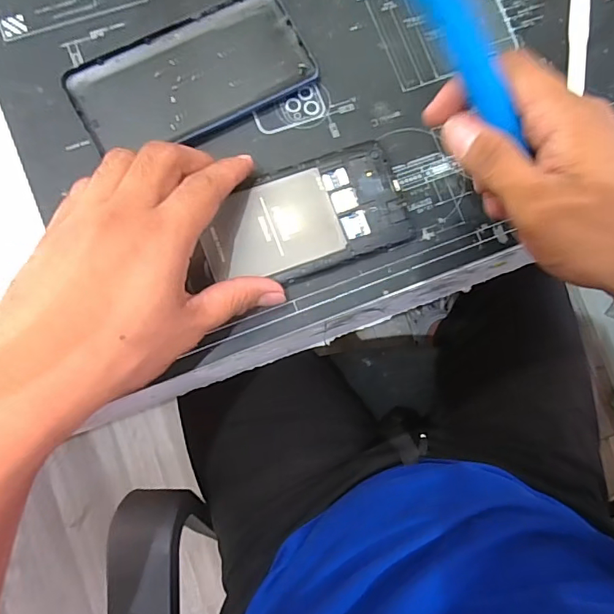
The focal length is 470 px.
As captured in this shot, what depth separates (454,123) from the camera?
23.3 centimetres

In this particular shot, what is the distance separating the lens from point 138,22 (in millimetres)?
342

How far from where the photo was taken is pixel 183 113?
328 millimetres

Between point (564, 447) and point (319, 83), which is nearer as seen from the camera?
point (319, 83)

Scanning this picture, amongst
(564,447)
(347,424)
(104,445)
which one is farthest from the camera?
(104,445)

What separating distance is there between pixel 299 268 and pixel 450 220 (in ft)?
0.346

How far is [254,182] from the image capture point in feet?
1.023

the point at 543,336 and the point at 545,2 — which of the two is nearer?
the point at 545,2

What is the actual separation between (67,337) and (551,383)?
16.98 inches

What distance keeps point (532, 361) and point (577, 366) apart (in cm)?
6.3

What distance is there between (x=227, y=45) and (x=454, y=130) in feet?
0.586

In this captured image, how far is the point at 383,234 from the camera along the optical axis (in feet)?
0.982

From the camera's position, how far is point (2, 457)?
0.209 m

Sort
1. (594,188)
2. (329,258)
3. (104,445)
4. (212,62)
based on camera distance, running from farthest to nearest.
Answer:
(104,445), (212,62), (329,258), (594,188)

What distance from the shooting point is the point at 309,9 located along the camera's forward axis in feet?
1.105

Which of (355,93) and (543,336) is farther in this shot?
(543,336)

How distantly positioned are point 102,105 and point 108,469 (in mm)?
944

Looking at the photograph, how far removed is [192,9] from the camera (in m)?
0.338

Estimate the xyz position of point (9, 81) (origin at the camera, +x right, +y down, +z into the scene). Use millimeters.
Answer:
(-181, -140, 341)

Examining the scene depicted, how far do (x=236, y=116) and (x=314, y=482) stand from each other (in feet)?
1.071

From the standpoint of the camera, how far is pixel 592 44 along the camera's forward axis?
315 mm

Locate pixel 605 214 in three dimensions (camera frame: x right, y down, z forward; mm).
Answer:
(133, -41, 191)

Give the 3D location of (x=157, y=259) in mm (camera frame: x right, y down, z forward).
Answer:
(-66, -21, 234)
